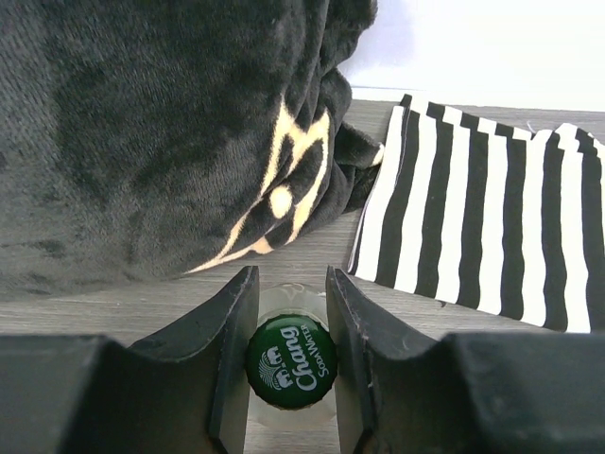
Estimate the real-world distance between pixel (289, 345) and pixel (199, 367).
About 1.6 inches
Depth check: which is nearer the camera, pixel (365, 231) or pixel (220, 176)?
Pixel (220, 176)
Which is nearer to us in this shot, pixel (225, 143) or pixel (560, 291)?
Pixel (225, 143)
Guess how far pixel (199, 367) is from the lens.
About 2.6 inches
